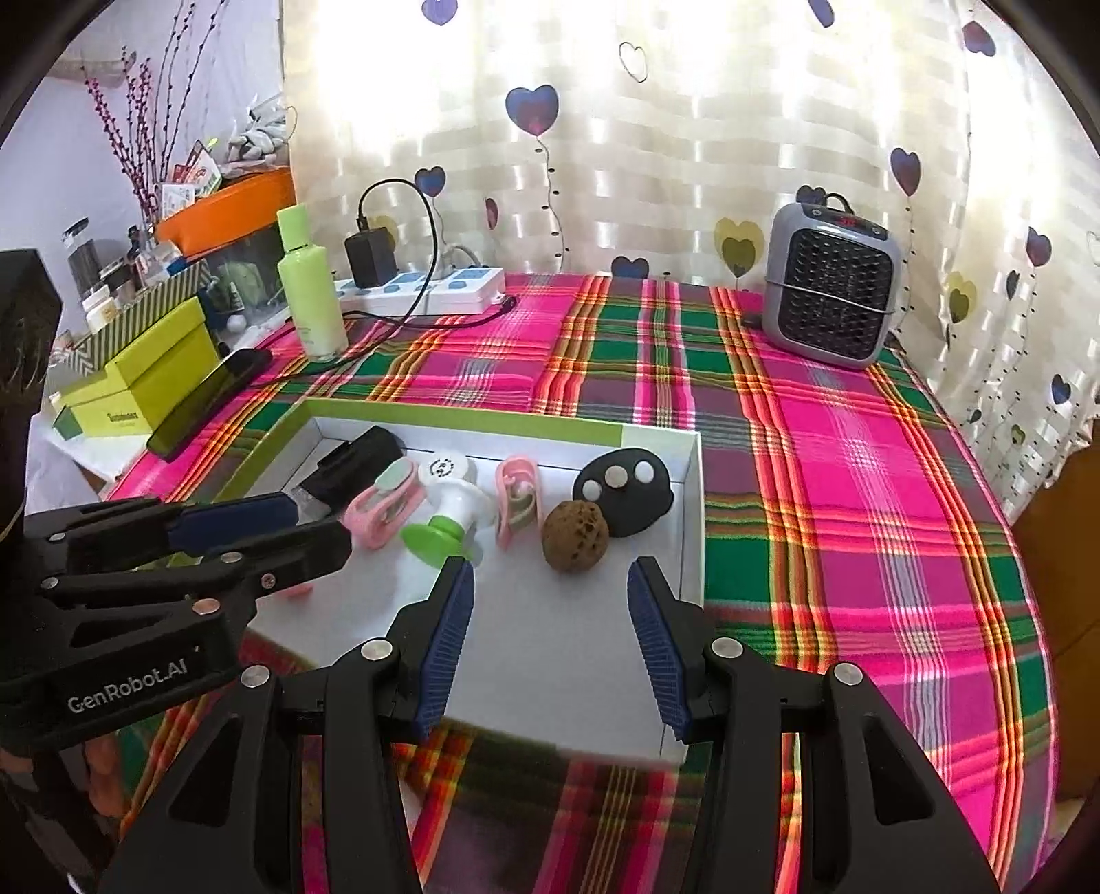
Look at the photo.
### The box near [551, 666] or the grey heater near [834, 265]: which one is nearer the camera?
box

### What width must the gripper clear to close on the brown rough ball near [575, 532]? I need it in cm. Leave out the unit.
2.7

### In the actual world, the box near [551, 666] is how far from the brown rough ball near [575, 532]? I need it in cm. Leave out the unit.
5.4

